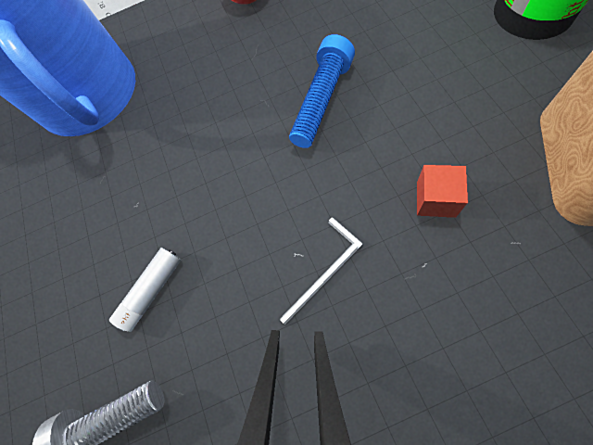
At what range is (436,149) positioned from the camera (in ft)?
0.729

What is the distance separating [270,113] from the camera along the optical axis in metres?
0.250

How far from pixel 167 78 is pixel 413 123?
0.191 meters

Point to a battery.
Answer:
[145, 290]

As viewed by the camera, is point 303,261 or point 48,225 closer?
point 303,261

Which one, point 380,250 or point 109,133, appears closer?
point 380,250

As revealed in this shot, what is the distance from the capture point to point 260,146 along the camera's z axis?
0.242 metres

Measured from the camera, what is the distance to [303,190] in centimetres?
22.5

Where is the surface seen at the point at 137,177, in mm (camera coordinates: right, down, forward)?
(-112, -32, 247)

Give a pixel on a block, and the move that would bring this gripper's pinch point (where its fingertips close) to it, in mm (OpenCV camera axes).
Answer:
(441, 191), offset (78, -76, 10)

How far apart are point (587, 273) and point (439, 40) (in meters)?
0.179

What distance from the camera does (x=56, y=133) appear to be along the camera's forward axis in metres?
0.270

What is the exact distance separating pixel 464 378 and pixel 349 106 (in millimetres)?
180

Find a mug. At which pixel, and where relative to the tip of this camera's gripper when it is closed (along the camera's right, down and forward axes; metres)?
(68, 59), offset (-0.144, -0.162, 0.041)

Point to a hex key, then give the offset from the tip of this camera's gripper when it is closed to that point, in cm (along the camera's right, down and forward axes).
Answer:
(328, 273), offset (1.8, -3.1, 2.2)

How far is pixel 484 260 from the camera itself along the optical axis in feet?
0.641

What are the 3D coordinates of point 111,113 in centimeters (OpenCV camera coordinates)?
(-14.0, -8.3, 26.5)

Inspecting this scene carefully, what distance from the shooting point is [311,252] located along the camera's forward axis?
0.690 ft

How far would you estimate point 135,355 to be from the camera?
204 mm

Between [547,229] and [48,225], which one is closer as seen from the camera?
[547,229]

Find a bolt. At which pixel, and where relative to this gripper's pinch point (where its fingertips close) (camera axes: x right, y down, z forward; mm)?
[101,418], offset (-97, 38, -6)

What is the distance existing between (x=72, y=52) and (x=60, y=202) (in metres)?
0.101
